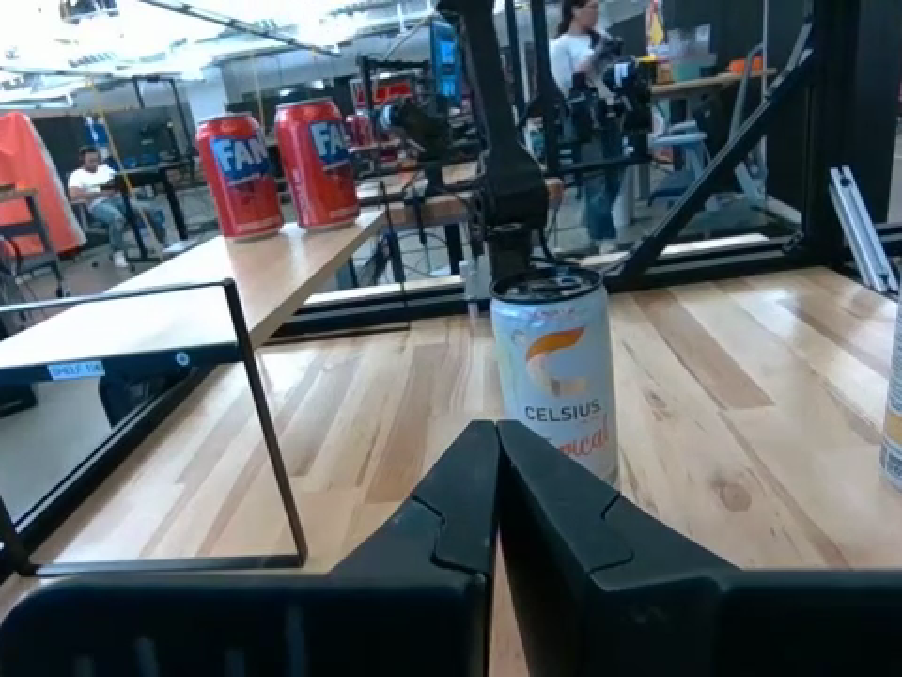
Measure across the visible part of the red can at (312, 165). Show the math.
Real size: about 6.5 cm
Edge pixels: (284, 172), (348, 157)
Size in the image = sqrt((348 - 284)^2 + (172 - 157)^2) = 66 px
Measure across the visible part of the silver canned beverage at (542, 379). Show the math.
Real size: about 5.4 cm
Edge pixels: (503, 383), (611, 373)
Size in the image = sqrt((611 - 503)^2 + (383 - 373)^2) = 108 px
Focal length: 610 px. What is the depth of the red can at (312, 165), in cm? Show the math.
Depth = focal length * real size / size in the image = 610 * 6.5 / 66 = 60.1 cm
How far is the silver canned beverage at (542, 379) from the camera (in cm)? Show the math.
Depth = focal length * real size / size in the image = 610 * 5.4 / 108 = 30.5 cm
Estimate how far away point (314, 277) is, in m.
0.45
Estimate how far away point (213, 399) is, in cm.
63.4
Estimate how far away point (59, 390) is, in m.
3.36
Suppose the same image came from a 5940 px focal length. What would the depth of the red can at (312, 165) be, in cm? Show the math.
Depth = focal length * real size / size in the image = 5940 * 6.5 / 66 = 585.0 cm
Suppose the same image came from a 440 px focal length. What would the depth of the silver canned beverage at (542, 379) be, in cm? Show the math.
Depth = focal length * real size / size in the image = 440 * 5.4 / 108 = 22.0 cm
